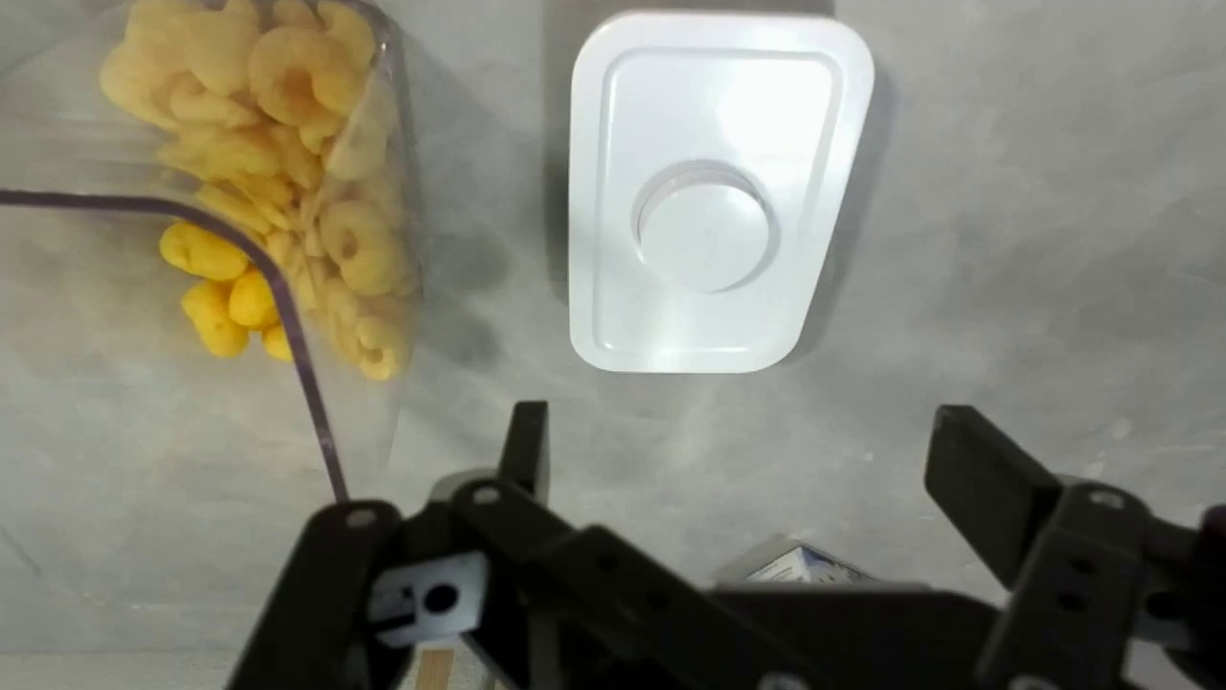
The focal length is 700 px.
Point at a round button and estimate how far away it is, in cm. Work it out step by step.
Pixel: (704, 223)
Opposite edges: (639, 243), (767, 215)
Size in pixels = sqrt((767 - 639)^2 + (243 - 215)^2) = 131 px
Real size: about 5.0 cm
Depth = focal length * real size / size in pixels = 700 * 5.0 / 131 = 26.7 cm
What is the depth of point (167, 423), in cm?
39.9
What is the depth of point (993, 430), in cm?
14.0
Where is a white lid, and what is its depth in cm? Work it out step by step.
Pixel: (721, 97)
Opposite edges: (570, 188), (841, 197)
Size in pixels = sqrt((841 - 570)^2 + (197 - 188)^2) = 271 px
Real size: about 10.4 cm
Depth = focal length * real size / size in pixels = 700 * 10.4 / 271 = 26.9 cm
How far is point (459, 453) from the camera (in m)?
0.415
